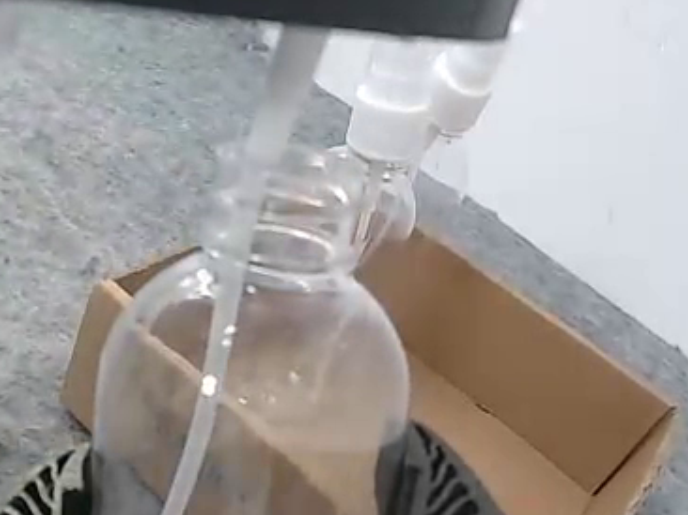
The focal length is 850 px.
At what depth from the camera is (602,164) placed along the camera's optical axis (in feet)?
1.57

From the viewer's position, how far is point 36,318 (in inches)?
11.79

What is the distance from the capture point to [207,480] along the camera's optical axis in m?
0.12

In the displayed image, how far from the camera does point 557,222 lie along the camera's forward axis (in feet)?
1.64

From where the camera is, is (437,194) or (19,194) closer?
(19,194)

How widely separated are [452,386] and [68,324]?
16.2 centimetres

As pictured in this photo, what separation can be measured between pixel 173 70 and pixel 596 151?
0.25 m

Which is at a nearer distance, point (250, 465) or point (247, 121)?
point (250, 465)

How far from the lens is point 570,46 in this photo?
0.47 m

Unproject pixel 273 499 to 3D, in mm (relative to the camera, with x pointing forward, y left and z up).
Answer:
(123, 10, -35)

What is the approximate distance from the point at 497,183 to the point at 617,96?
0.08 m

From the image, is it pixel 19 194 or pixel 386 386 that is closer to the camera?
pixel 386 386

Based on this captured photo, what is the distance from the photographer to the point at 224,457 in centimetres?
11.9

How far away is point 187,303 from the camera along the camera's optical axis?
123mm

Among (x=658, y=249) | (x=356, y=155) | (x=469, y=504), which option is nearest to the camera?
(x=469, y=504)

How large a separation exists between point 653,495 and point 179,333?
30.1 centimetres

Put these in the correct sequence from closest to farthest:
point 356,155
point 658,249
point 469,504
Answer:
point 469,504, point 356,155, point 658,249

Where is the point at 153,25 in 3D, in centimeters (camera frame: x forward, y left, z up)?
(54.5, 12.3, 15.0)

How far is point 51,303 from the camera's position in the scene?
308 millimetres

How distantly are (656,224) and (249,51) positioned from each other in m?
0.28

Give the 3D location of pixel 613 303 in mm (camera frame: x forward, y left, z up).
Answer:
(491, -151, -26)

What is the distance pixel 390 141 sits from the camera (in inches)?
10.25

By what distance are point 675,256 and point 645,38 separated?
0.11 meters
